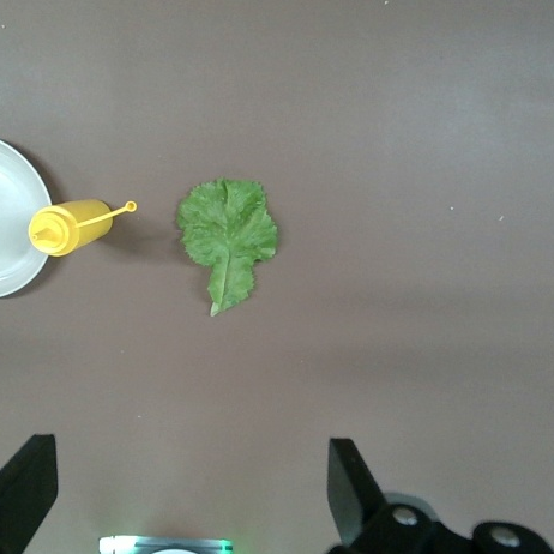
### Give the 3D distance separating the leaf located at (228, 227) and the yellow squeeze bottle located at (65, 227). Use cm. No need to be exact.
About 20 cm.

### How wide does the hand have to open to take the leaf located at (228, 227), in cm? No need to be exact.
About 11 cm.

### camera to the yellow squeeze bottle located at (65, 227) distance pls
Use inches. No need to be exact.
About 17 in.

